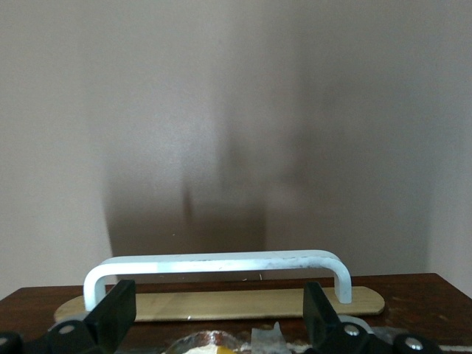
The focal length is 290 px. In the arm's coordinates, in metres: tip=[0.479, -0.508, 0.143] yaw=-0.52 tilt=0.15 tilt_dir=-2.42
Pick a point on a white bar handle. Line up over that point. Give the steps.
White bar handle: at (310, 258)
Spot straight below the gripper: (223, 273)
Offset right in the picture ≈ 0.055 m
Offset up in the picture ≈ 0.008 m
Picture right, in the arm's axes = (cos(yaw), sin(yaw)) = (cos(-0.52), sin(-0.52)) = (0.868, -0.497)
Picture up, in the arm's axes = (-sin(yaw), cos(yaw)) = (0.497, 0.868)
Move = offset right · picture right + offset up · picture up = 0.055 · (0.868, -0.497) + 0.008 · (0.497, 0.868) = (0.052, -0.020) m
New position = tip + move = (0.479, -0.508) + (0.052, -0.020) = (0.531, -0.528) m
Distance to move = √(0.052² + (-0.020)²) = 0.056 m
Lined up before moving (within 0.02 m)? 0.056 ≥ 0.02, so no
